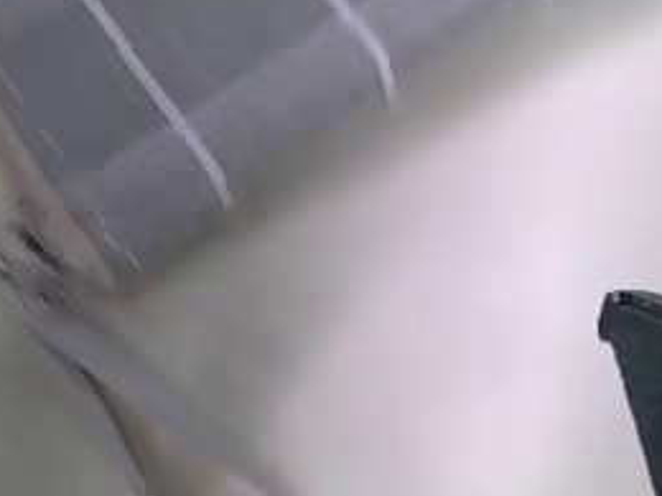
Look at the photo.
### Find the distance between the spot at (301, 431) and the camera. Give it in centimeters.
15.4 cm

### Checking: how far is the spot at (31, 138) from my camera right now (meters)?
0.162 m

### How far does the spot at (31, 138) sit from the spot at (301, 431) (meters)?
0.065 m

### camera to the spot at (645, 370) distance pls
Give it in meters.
0.101 m

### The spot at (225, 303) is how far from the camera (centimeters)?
16.1 cm

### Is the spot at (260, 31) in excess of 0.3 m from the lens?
nope

